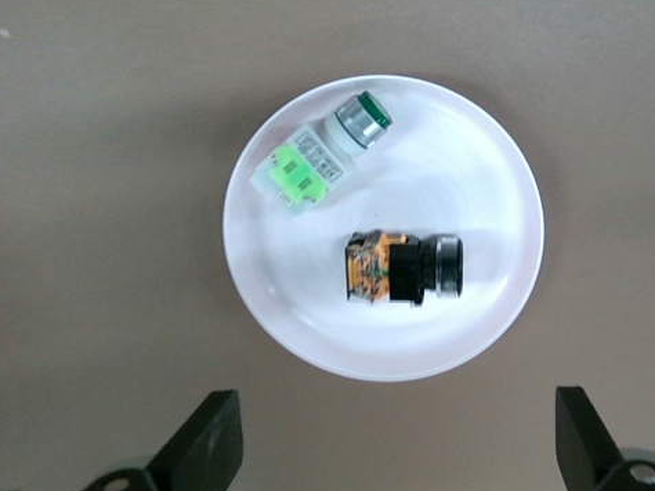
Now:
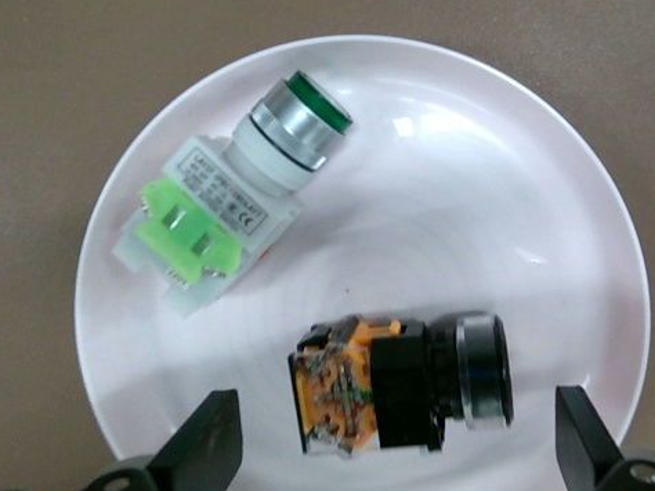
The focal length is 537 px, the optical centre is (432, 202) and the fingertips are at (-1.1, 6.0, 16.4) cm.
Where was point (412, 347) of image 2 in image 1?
[412, 250]
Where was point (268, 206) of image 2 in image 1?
[343, 167]
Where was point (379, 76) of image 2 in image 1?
[409, 96]
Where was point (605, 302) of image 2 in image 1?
[520, 237]
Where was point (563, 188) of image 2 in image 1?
[505, 172]
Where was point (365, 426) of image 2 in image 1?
[382, 289]
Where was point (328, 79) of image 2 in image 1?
[380, 93]
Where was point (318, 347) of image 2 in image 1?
[359, 245]
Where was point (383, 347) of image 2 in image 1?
[396, 249]
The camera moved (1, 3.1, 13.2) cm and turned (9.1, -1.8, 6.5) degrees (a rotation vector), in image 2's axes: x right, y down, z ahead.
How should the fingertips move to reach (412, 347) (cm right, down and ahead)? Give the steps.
Same point in image 1: (412, 250)
Lens distortion: small
Corrected for the turn = (412, 250) rotated by (-9.1, 1.8, -6.5) degrees = (439, 339)
Shift in x = 439 - 412 = 27 px
Pixels from centre = 439 - 432 = 7 px
Depth = (focal length * move right - pixels from centre * move ahead) / shift = (537 * 1 - 7 * 13.2) / 27 = (537 - 92.4) / 27 = 444.6 / 27 = 16.5 cm
Right of the camera = (x - centre x) * depth / focal length = (412 - 432) * 16.5 / 537 = -0.6 cm
Down from the camera = (y - centre y) * depth / focal length = (347 - 202) * 16.5 / 537 = 4.5 cm
Offset = (right, down, depth) - fingertips = (-0.6, 4.5, 16.5) - (-1.1, 6.0, 16.4) = (0.5, -1.5, 0.1) cm
Between the fingers? maybe
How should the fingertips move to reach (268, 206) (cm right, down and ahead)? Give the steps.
Same point in image 1: (343, 167)
Lens distortion: small
Corrected for the turn = (343, 167) rotated by (-9.1, 1.8, -6.5) degrees = (361, 262)
Shift in x = 361 - 268 = 93 px
Pixels from centre = 361 - 432 = -71 px
Depth = (focal length * move right - pixels from centre * move ahead) / shift = (537 * 1 - (-71) * 13.2) / 93 = (537 - (-937.2)) / 93 = 1474.2 / 93 = 15.9 cm
Right of the camera = (x - centre x) * depth / focal length = (268 - 432) * 15.9 / 537 = -4.9 cm
Down from the camera = (y - centre y) * depth / focal length = (206 - 202) * 15.9 / 537 = 0.1 cm
Offset = (right, down, depth) - fingertips = (-4.9, 0.1, 15.9) - (-1.1, 6.0, 16.4) = (-3.8, -5.9, -0.5) cm
Between the fingers? no
